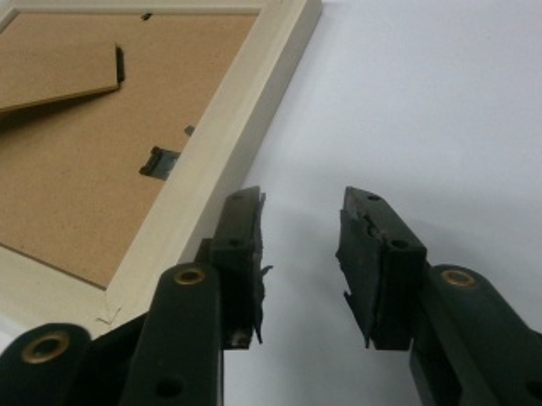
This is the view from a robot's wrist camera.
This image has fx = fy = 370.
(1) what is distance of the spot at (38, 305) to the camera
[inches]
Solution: 5.0
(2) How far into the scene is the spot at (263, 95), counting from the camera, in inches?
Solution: 6.4
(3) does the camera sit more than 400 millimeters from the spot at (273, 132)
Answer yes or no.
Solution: no
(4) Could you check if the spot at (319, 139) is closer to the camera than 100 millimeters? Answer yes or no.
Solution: no
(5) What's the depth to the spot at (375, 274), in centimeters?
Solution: 7.8
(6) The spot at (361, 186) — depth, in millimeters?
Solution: 148
